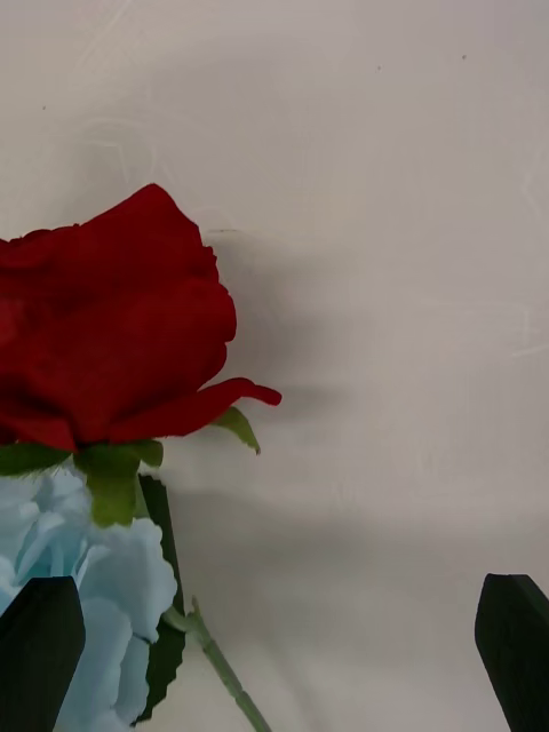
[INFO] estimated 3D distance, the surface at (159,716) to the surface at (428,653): 13 centimeters
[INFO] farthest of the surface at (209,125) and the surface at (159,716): the surface at (159,716)
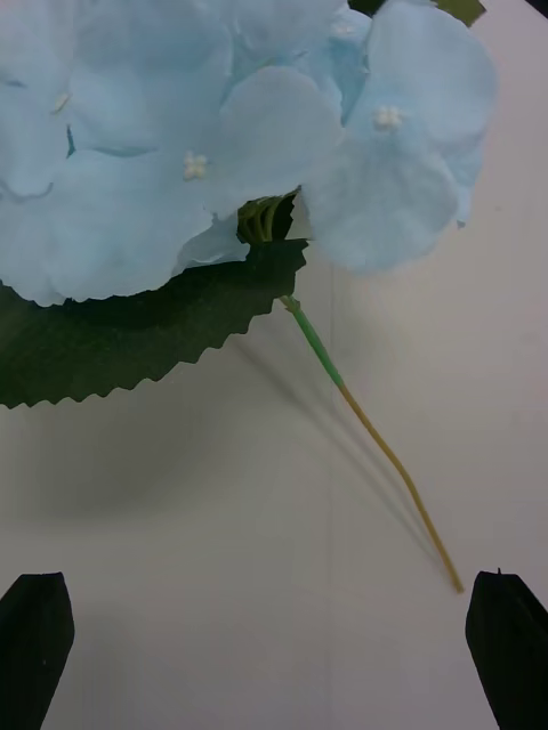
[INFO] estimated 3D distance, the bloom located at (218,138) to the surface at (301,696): 20 centimeters
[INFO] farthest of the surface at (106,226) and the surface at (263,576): the surface at (263,576)
